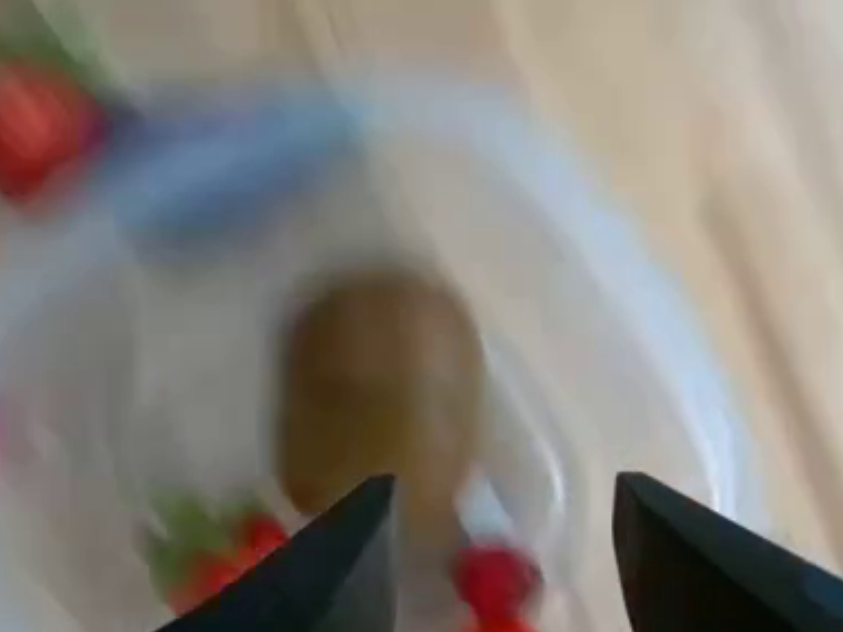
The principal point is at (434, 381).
What is the vector from the point where the gripper's fingertips close together to the brown kiwi? Camera axes: x right, y down, z forward. Unit: centimetres. -> -2.8, -1.4, 7.4
